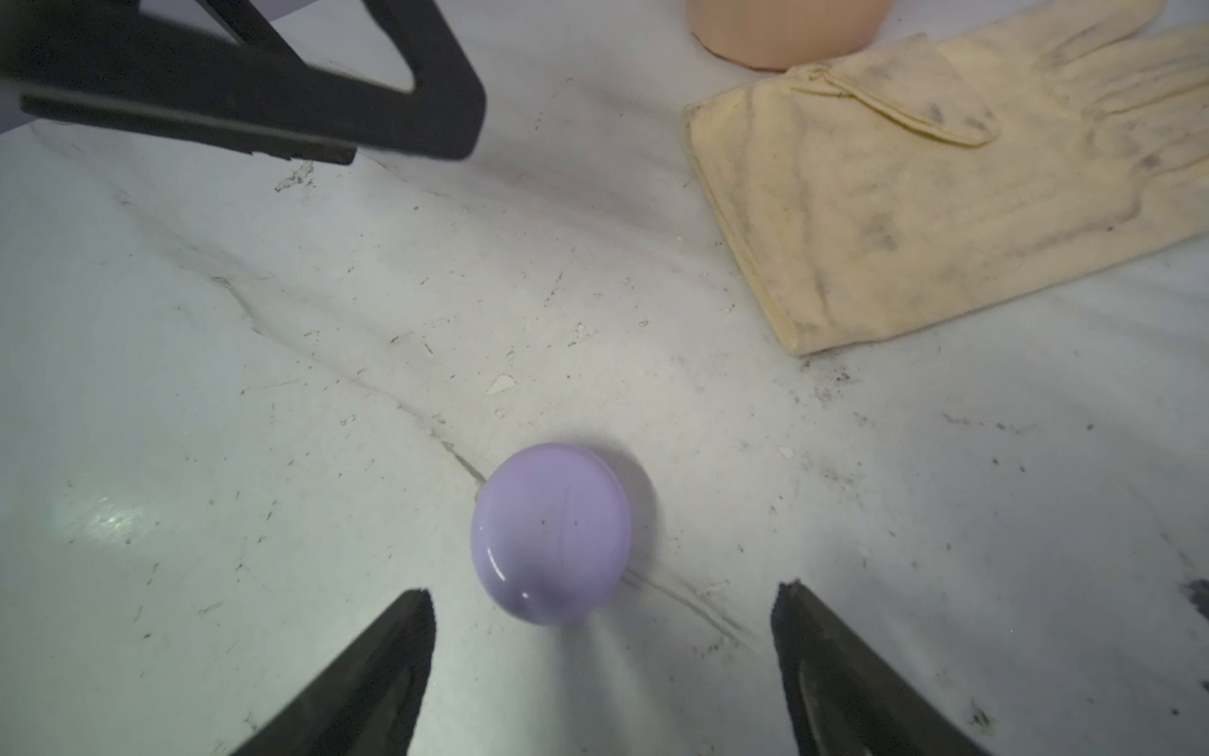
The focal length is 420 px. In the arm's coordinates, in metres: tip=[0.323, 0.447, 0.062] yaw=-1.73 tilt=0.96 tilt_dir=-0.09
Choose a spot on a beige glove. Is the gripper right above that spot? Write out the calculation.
Beige glove: pixel (921, 179)
Going straight down, the gripper lands at: (602, 607)
Gap right in the image ≈ 0.138 m
Gap up in the image ≈ 0.150 m
Image right, in the arm's axes = (cos(yaw), sin(yaw)) = (cos(-1.73), sin(-1.73)) = (-0.159, -0.987)
Image up, in the arm's axes = (-sin(yaw), cos(yaw)) = (0.987, -0.159)
Move = gap right · image right + gap up · image up = 0.138 · (-0.159, -0.987) + 0.150 · (0.987, -0.159) = (0.126, -0.160) m
Target = tip + move = (0.323, 0.447) + (0.126, -0.160) = (0.449, 0.287) m
Length of the move = √(0.126² + (-0.160)²) = 0.204 m
Lined up (within 0.02 m)? 0.204 ≥ 0.02, so no
